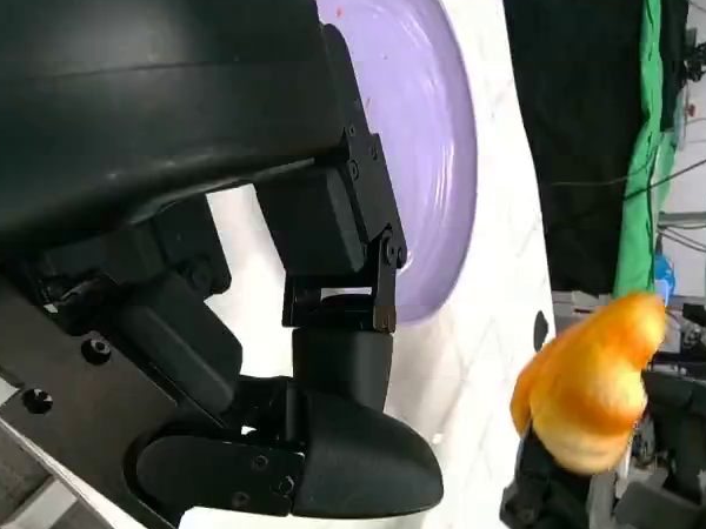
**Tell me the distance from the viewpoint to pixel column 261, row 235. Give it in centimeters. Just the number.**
21.2

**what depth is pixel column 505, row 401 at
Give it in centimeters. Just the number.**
52.1

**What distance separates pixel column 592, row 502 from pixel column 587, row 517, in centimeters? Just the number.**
0.8

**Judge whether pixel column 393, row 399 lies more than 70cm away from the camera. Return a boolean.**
False

